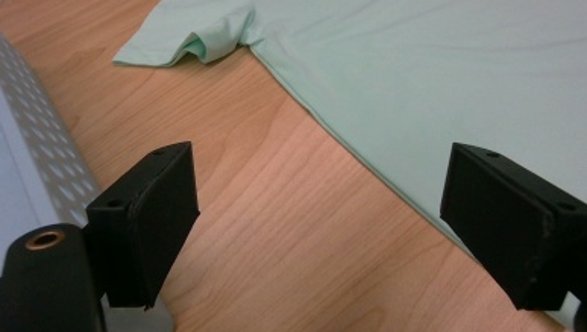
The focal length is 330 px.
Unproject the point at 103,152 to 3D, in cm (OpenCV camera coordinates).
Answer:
(-12.6, -0.9, 21.6)

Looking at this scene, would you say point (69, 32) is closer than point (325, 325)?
No

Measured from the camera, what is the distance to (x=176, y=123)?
222mm

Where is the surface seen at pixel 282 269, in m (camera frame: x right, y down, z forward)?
(-0.005, 0.050, 0.162)

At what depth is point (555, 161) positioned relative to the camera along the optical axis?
17.4 centimetres

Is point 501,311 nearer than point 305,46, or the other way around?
point 501,311

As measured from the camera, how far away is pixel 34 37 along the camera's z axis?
0.995ft

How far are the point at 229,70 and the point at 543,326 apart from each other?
9.09 inches

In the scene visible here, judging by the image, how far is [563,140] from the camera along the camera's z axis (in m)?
0.18

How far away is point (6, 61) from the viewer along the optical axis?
191 millimetres

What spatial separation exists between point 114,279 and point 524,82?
239mm

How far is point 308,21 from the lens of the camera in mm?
261

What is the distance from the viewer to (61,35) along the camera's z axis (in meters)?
0.30

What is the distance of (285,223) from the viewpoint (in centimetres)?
17.4

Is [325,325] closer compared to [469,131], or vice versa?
[325,325]

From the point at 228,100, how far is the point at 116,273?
172mm

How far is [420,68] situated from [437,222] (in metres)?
0.11

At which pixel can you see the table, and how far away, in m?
[275, 206], 0.180 m
